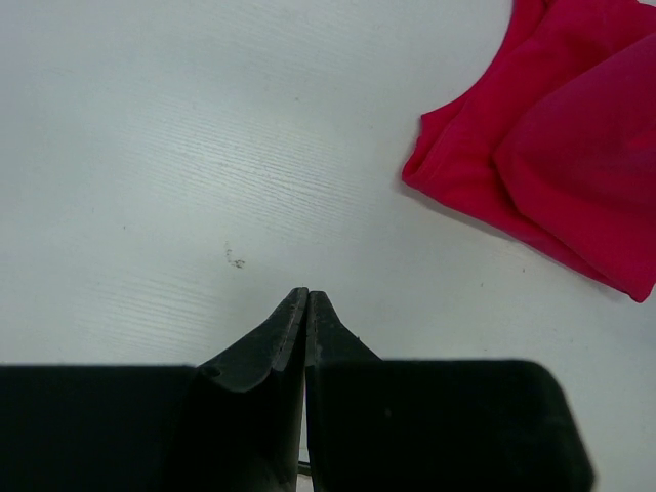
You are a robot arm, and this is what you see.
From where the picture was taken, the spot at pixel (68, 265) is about 280 millimetres away.
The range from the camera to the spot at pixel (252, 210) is 298 millimetres.
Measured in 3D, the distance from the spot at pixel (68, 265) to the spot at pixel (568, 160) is 360 millimetres.
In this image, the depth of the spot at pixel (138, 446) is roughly 30 millimetres.
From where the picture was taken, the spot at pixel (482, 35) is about 320 millimetres away.
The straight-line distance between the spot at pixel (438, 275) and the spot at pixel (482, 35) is 197 millimetres.
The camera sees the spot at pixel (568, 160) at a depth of 278 millimetres.
